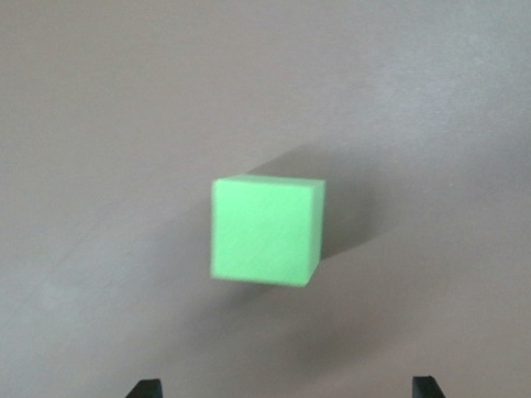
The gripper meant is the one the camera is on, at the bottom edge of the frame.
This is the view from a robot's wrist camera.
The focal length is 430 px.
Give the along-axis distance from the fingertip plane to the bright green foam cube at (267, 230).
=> 99 mm
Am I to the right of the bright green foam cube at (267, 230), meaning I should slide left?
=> yep
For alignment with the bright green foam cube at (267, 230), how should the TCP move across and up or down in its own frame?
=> 18 mm to the left; 47 mm up
